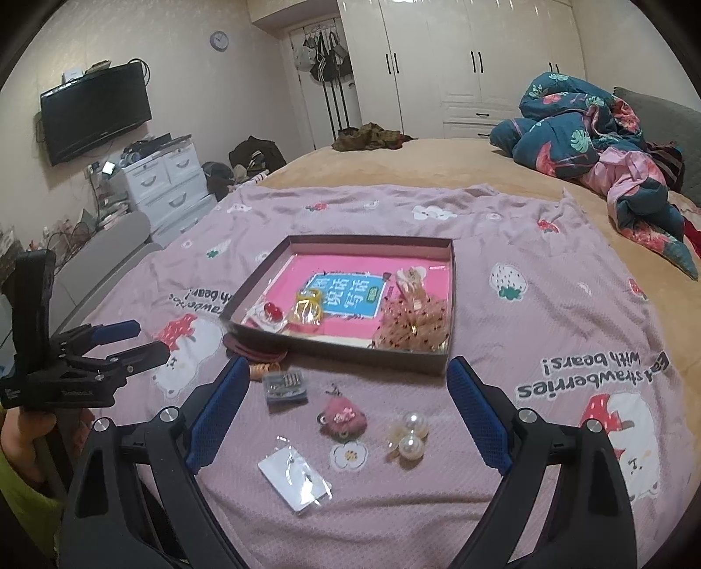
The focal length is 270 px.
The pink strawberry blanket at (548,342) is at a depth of 254 millimeters.
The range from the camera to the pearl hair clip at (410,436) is 199 millimeters.
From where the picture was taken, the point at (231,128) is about 1999 millimeters away.
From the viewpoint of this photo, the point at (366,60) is 1862 millimeters away.
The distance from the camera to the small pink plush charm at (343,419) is 220 millimeters.
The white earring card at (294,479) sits 187 millimeters from the camera.
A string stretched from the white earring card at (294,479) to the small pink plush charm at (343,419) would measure 73 millimeters.
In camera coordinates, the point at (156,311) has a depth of 434 millimeters.
